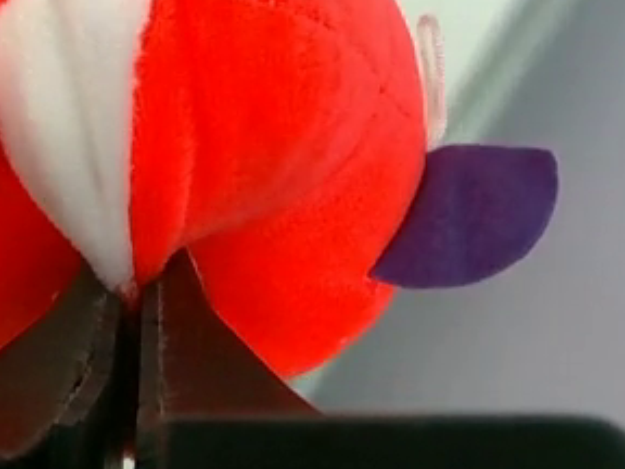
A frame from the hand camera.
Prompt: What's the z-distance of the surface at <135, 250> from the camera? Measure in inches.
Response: 4.6 in

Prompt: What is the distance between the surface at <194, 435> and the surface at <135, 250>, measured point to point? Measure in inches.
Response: 3.3 in

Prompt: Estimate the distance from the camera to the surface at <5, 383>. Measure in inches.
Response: 3.2 in

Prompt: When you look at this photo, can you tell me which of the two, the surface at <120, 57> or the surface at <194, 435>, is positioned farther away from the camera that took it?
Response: the surface at <120, 57>

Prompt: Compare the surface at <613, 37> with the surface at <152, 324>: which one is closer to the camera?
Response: the surface at <152, 324>

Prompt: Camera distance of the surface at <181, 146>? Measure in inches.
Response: 4.6 in

